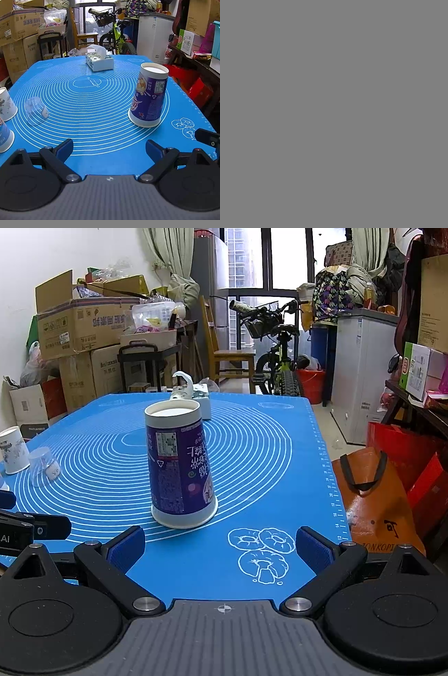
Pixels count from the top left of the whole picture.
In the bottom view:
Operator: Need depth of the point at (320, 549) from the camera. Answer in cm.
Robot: about 10.2cm
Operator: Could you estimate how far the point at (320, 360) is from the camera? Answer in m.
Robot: about 2.042m
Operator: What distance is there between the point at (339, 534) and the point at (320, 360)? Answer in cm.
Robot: about 212.2cm
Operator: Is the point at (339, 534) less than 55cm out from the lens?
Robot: yes
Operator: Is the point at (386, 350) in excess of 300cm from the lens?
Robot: no
